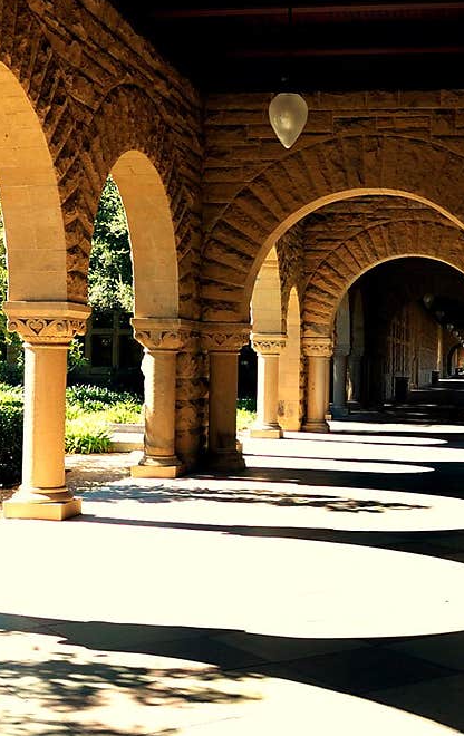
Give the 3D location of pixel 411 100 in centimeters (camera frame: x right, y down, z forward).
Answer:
(188, -280, 1156)

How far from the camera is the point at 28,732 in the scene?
3433 millimetres

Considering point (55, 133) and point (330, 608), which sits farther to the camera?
point (55, 133)

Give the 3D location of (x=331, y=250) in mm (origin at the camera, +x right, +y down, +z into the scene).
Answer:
(1706, -2006, 18886)

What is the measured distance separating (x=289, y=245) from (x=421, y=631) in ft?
43.9

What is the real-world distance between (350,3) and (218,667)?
6.46 m

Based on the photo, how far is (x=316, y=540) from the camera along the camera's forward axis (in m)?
7.20

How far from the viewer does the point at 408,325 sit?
3273cm

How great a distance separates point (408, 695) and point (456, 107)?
8.81 m

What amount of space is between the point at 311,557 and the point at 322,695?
2733mm

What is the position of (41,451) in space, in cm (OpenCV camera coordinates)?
(-141, 62, 835)

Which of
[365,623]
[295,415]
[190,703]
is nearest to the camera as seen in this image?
[190,703]

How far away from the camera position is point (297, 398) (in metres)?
18.6

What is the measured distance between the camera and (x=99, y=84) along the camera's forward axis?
8740mm

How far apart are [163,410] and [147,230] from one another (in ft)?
6.02

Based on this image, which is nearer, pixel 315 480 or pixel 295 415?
pixel 315 480

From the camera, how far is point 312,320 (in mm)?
18551

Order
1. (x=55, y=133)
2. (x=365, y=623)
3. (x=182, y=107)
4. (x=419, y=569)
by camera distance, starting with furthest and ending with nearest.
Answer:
(x=182, y=107), (x=55, y=133), (x=419, y=569), (x=365, y=623)

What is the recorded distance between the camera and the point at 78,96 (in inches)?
327

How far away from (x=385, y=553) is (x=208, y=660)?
2586 mm

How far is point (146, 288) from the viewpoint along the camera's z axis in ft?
37.2

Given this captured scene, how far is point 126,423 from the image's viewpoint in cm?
2056

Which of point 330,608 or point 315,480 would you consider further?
point 315,480
